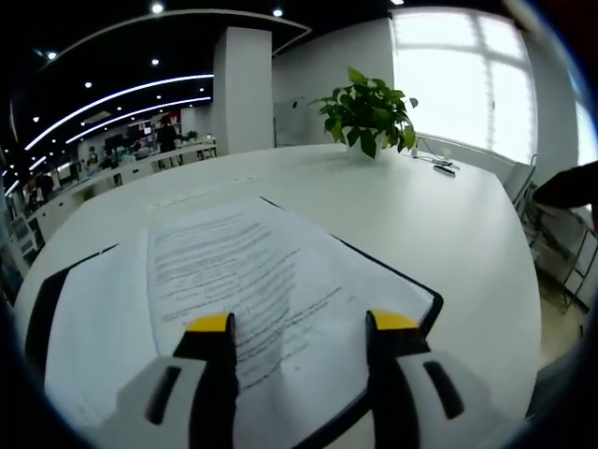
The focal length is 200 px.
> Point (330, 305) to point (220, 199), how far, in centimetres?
29.6 cm or so.
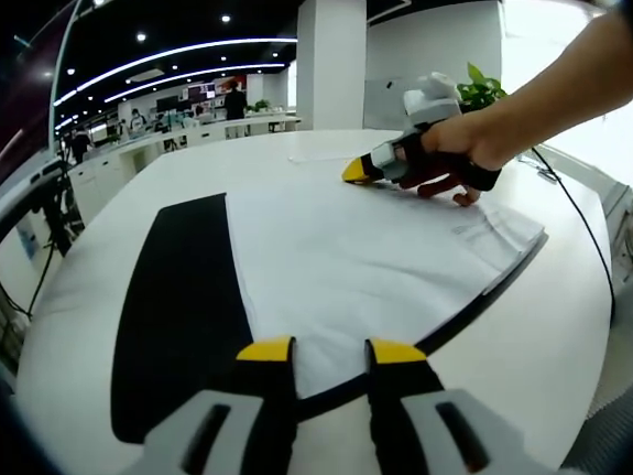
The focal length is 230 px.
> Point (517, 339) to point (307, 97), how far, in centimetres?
303.9 cm or so.
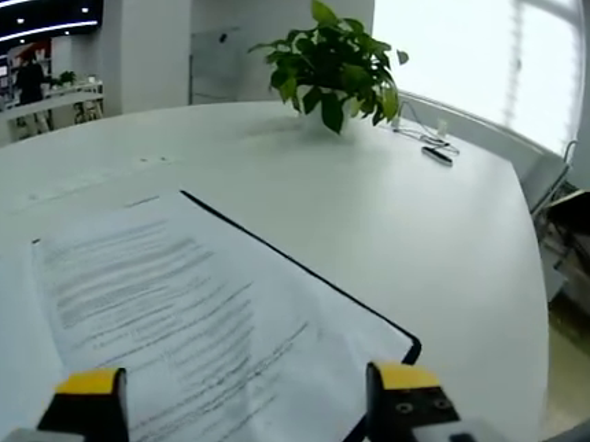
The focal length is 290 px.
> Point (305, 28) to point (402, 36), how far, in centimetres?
94.9 cm or so.
